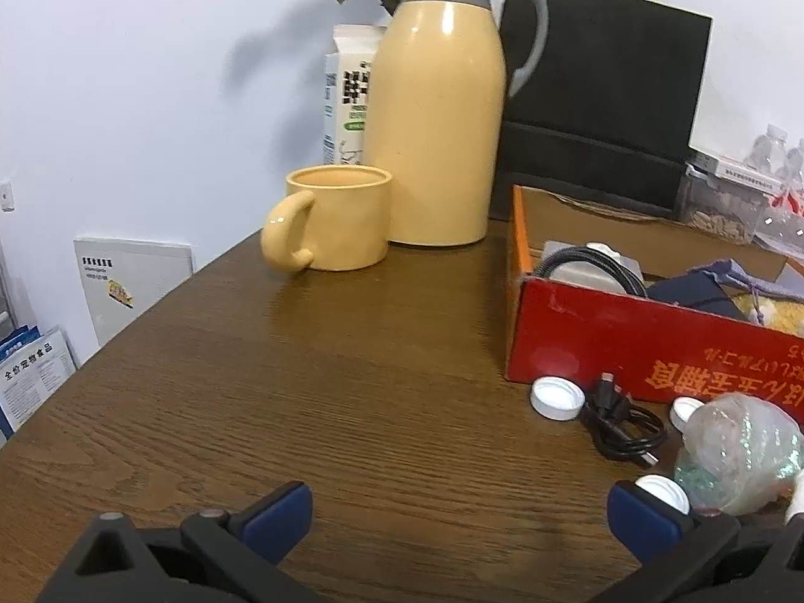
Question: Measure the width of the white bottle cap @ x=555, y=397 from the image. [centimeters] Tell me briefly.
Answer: My estimate is 3.0 cm.

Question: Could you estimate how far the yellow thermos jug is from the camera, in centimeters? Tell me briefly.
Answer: Close to 35.1 cm.

